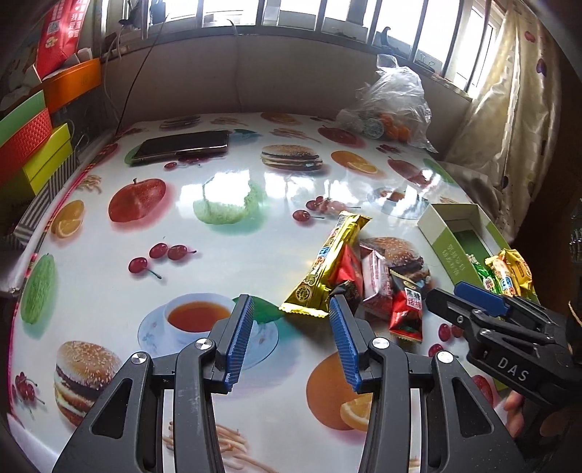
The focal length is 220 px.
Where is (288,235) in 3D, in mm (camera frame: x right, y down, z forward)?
(-1, -8, 219)

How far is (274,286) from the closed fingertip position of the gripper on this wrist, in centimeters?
5.3

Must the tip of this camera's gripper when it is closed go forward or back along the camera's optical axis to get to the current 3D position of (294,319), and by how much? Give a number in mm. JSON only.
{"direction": "forward", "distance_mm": 36}

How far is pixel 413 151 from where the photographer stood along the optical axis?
43.6 centimetres

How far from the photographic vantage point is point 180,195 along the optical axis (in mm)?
239

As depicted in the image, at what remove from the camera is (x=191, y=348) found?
7.4 centimetres

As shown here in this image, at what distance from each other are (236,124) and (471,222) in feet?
1.53

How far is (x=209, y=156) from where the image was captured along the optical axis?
0.983 feet

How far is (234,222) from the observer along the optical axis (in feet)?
0.73

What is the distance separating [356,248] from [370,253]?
0.01m

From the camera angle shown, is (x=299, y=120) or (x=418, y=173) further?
(x=299, y=120)

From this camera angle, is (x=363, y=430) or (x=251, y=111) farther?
(x=251, y=111)

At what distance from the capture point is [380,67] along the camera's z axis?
335 mm

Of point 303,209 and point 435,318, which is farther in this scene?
point 303,209

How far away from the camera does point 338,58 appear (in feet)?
1.30

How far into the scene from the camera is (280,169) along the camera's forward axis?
294 millimetres

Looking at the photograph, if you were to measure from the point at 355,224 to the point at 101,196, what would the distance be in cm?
32.8

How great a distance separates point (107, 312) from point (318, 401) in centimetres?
18.5

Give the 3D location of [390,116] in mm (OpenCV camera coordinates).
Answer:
(222, -280, 397)

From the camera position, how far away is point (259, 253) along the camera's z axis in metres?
0.20

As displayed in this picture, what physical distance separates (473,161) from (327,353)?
2.715ft

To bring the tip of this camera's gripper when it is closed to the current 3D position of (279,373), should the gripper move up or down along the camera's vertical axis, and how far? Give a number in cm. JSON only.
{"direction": "down", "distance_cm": 5.5}

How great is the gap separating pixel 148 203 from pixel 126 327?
0.488 feet

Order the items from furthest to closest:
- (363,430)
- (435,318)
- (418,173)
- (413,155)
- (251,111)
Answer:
(251,111) → (413,155) → (418,173) → (435,318) → (363,430)

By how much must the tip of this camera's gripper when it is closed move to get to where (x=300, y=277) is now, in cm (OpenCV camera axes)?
(1.0, -0.6, 6.1)

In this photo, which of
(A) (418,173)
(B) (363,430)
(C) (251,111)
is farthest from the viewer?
(C) (251,111)

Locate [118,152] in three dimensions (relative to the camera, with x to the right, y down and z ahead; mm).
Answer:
(-315, -168, 297)
